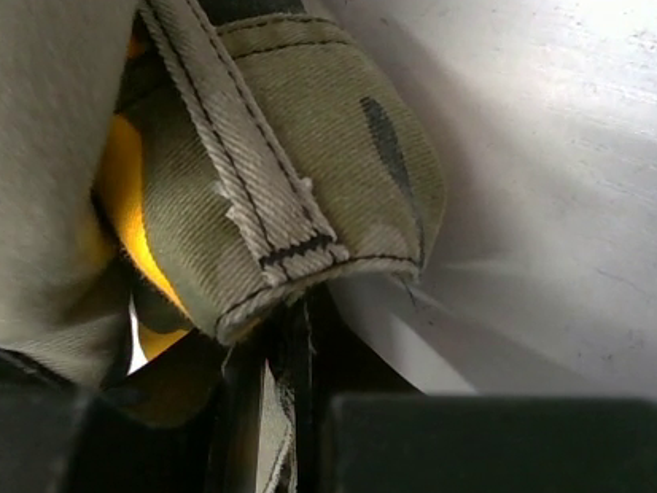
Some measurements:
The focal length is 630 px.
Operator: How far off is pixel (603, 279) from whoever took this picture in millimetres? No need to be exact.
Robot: 101 mm or so.
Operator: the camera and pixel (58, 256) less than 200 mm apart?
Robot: Yes
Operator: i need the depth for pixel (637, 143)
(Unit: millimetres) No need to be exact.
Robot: 89 mm or so.
